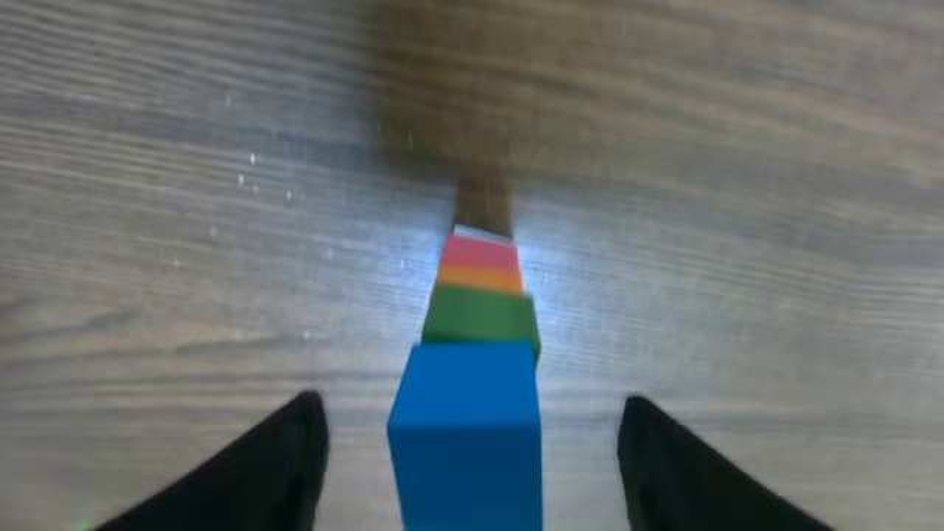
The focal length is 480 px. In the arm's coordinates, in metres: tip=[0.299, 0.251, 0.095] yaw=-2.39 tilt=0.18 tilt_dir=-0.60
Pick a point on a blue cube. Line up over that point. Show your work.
Blue cube: at (465, 441)
Where the gripper would land: (471, 418)
Error right in the picture ≈ -0.001 m
Error up in the picture ≈ 0.002 m
Picture right, in the arm's axes = (cos(yaw), sin(yaw)) = (cos(-2.39), sin(-2.39)) = (-0.731, -0.683)
Picture up, in the arm's axes = (-sin(yaw), cos(yaw)) = (0.683, -0.731)
Move = error right * picture right + error up * picture up = -0.001 * (-0.731, -0.683) + 0.002 * (0.683, -0.731) = (0.002, -0.001) m
Target = tip + move = (0.299, 0.251) + (0.002, -0.001) = (0.301, 0.250) m
Length of the move = sqrt(0.002^2 + (-0.001)^2) = 0.002 m
Lined up to begin with (within 0.02 m)? 0.002 < 0.02, so yes
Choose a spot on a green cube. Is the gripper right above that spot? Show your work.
Green cube: at (483, 316)
Where the gripper would land: (471, 418)
Error right in the picture ≈ 0.002 m
Error up in the picture ≈ 0.009 m
Picture right, in the arm's axes = (cos(yaw), sin(yaw)) = (cos(-2.39), sin(-2.39)) = (-0.731, -0.683)
Picture up, in the arm's axes = (-sin(yaw), cos(yaw)) = (0.683, -0.731)
Move = error right * picture right + error up * picture up = 0.002 * (-0.731, -0.683) + 0.009 * (0.683, -0.731) = (0.005, -0.008) m
Target = tip + move = (0.299, 0.251) + (0.005, -0.008) = (0.304, 0.243) m
Length of the move = sqrt(0.005^2 + (-0.008)^2) = 0.009 m
Lined up (within 0.02 m)? 0.009 < 0.02, so yes
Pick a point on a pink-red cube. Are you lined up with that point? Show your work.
Pink-red cube: at (483, 252)
Where the gripper would land: (471, 418)
Error right in the picture ≈ 0.000 m
Error up in the picture ≈ 0.013 m
Picture right, in the arm's axes = (cos(yaw), sin(yaw)) = (cos(-2.39), sin(-2.39)) = (-0.731, -0.683)
Picture up, in the arm's axes = (-sin(yaw), cos(yaw)) = (0.683, -0.731)
Move = error right * picture right + error up * picture up = 0.000 * (-0.731, -0.683) + 0.013 * (0.683, -0.731) = (0.009, -0.010) m
Target = tip + move = (0.299, 0.251) + (0.009, -0.010) = (0.308, 0.241) m
Length of the move = sqrt(0.009^2 + (-0.010)^2) = 0.013 m
Lined up (within 0.02 m)? 0.013 < 0.02, so yes
